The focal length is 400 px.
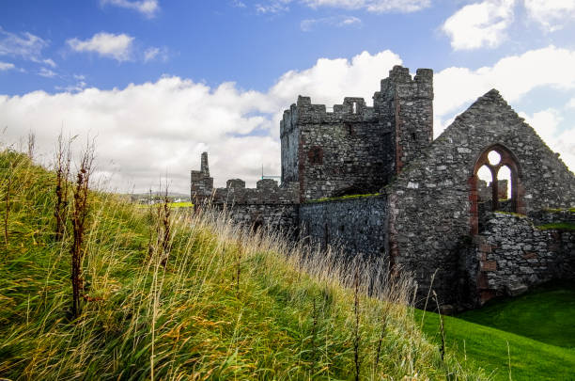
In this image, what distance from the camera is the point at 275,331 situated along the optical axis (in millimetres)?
4430

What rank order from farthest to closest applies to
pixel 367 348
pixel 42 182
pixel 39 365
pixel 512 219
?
pixel 512 219
pixel 42 182
pixel 367 348
pixel 39 365

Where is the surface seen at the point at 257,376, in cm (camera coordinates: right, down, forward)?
(-26, 165, 357)

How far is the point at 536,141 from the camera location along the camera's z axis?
41.1ft

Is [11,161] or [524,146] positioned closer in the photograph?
[11,161]

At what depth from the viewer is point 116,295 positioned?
141 inches

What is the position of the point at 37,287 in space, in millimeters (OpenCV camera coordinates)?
(-2109, 815, 3398)

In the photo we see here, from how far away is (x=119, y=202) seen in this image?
22.1 feet

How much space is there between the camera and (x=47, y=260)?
3.79 m

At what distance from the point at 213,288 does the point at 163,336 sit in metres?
1.35

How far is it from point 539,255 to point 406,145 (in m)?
8.62

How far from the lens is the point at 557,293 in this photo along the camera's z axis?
33.3 feet

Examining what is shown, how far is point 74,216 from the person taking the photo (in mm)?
3301

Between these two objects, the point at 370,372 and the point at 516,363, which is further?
the point at 516,363

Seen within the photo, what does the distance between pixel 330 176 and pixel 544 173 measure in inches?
394

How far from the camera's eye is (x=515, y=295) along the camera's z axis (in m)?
10.6

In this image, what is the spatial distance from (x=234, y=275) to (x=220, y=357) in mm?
2024

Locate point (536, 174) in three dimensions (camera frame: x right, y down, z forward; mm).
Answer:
(7753, -496, 12539)

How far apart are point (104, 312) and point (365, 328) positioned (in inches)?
139

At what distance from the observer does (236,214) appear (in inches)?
733

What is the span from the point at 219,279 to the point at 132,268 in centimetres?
109

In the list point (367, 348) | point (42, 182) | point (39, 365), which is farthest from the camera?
point (42, 182)

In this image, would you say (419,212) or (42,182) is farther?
(419,212)
